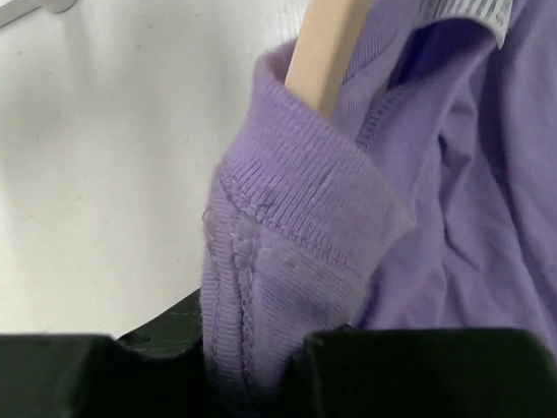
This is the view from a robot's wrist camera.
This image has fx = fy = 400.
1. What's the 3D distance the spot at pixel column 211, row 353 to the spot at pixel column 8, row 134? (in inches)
It comes to 16.8 inches.
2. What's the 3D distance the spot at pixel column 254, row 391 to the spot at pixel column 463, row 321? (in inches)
It comes to 7.2 inches.
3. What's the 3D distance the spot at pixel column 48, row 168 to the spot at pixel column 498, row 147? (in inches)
It comes to 14.7 inches.
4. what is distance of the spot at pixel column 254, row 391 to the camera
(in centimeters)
Somewhere near 6.7 centimeters.
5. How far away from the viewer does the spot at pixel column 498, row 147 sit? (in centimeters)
Looks like 21.6 centimeters.
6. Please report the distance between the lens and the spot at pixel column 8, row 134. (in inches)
15.5 inches or so.
